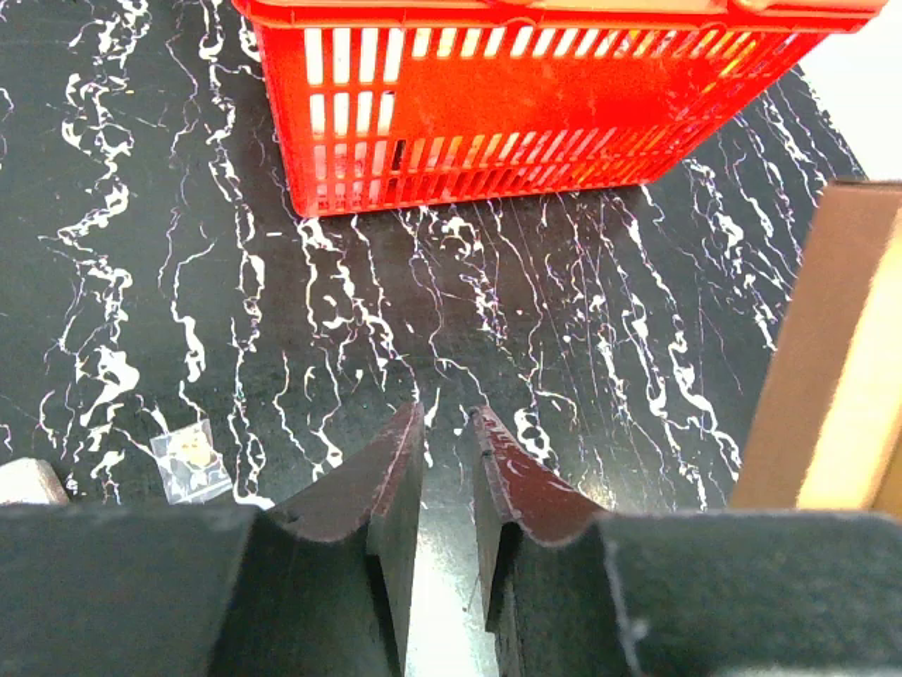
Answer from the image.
forward end effector travel left to the basket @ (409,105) (centimeters) = 27.1
L/R of the basket w.r.t. gripper = left
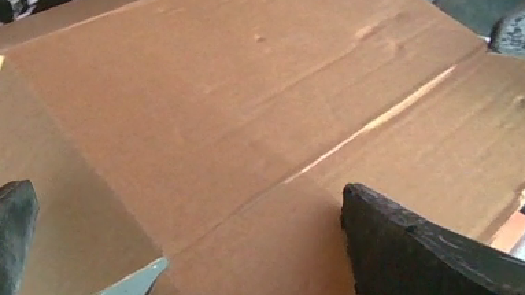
forward end effector travel left to the box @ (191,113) (centimeters) = 2.6
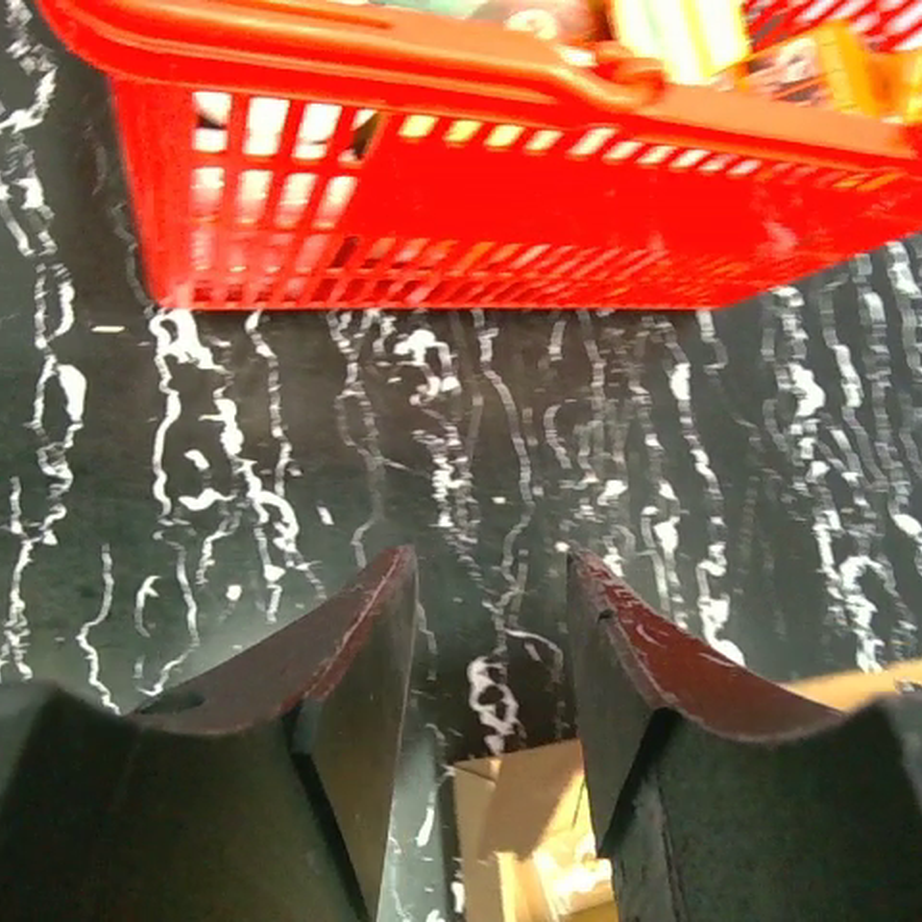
forward end effector travel left to the basket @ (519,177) (centimeters) = 18.2
